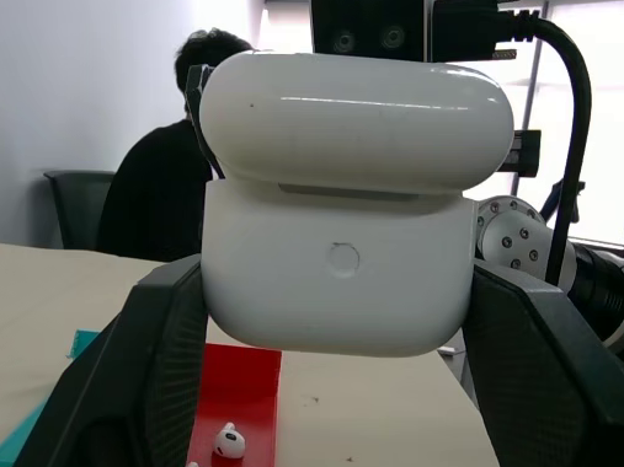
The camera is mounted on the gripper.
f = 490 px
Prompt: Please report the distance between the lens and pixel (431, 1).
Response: approx. 16.3 cm

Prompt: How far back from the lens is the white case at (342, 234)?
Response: approx. 8.6 cm

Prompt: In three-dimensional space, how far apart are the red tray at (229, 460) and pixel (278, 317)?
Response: approx. 21.2 cm

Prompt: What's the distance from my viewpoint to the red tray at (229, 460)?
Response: approx. 26.4 cm

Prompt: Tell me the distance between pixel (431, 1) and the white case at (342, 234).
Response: approx. 11.5 cm

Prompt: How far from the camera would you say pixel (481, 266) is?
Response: approx. 9.5 cm

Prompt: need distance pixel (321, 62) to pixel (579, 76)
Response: approx. 11.8 cm

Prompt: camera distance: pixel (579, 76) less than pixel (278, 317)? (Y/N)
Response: N

